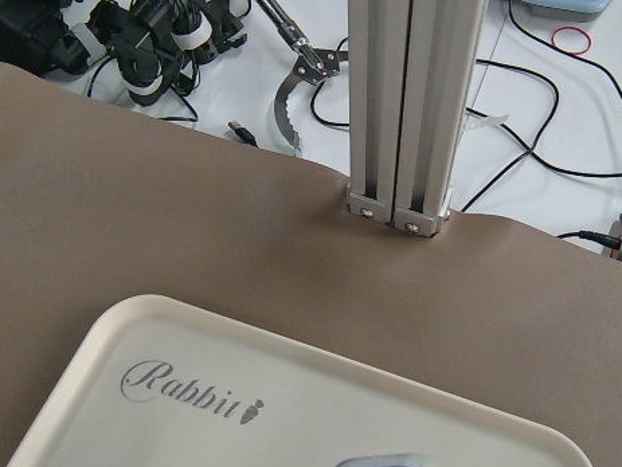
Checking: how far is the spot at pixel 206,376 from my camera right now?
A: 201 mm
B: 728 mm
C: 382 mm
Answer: C
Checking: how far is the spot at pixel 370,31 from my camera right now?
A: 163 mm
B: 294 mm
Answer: B
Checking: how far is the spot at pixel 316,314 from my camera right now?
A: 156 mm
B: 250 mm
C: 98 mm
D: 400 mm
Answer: D
